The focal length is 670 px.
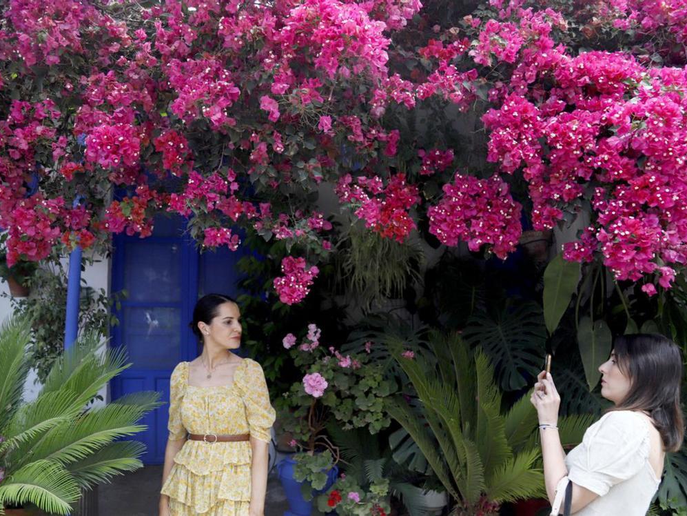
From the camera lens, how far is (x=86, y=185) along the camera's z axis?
320 cm

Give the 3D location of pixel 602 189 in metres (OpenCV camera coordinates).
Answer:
(1.05, -0.28, 2.72)

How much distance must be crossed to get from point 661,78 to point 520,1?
770 millimetres

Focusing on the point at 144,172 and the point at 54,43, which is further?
the point at 144,172

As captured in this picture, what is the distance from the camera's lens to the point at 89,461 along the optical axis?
10.6 feet

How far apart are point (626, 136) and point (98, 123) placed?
86.1 inches

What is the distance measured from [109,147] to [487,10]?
1.92 m

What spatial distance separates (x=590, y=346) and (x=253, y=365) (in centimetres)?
186

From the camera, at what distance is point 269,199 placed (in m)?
3.26

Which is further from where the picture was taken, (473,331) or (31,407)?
(473,331)

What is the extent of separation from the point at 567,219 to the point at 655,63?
992 mm

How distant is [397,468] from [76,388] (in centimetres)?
197

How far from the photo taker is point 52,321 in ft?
15.6

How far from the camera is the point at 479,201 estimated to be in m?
3.14

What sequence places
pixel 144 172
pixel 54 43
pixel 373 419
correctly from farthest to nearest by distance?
pixel 373 419
pixel 144 172
pixel 54 43

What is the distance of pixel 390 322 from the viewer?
4.53 m

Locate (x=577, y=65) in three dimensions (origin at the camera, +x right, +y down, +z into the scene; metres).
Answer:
(0.99, -0.82, 2.86)

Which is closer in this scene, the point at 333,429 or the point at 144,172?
the point at 144,172

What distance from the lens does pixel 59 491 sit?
2.77 m

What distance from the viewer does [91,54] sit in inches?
120

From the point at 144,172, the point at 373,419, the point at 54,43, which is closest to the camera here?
the point at 54,43

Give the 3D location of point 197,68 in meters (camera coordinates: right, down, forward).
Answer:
(-0.62, -0.80, 2.82)

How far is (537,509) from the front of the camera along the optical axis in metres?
3.95
